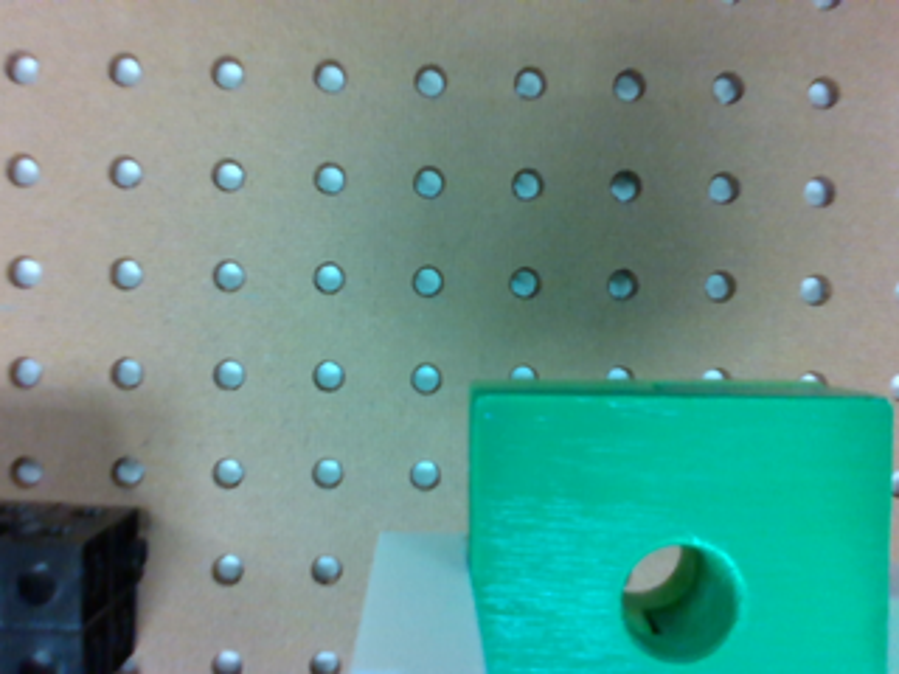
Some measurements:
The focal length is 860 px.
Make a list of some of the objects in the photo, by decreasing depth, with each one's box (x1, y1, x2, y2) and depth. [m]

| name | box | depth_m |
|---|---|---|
| black plastic block | [0, 593, 135, 674] | 0.198 |
| black plastic block | [0, 503, 146, 632] | 0.184 |

